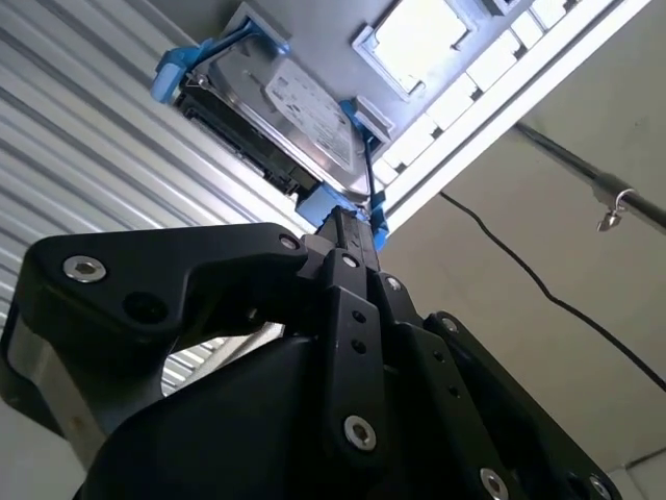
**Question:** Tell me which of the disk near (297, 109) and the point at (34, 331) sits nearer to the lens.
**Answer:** The point at (34, 331)

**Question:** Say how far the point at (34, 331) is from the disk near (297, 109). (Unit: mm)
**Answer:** ~164 mm

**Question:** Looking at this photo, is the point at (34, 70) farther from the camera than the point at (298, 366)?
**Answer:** Yes

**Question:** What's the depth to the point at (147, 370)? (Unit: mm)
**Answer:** ~72 mm

